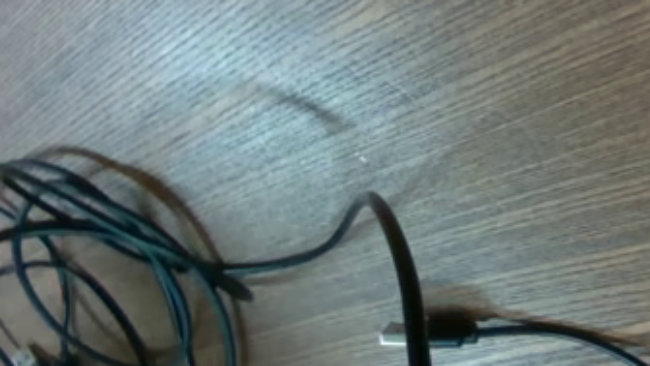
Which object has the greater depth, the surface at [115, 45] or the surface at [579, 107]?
the surface at [115, 45]

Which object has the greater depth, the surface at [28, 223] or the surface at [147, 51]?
the surface at [28, 223]

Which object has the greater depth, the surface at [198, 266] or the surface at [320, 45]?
the surface at [198, 266]

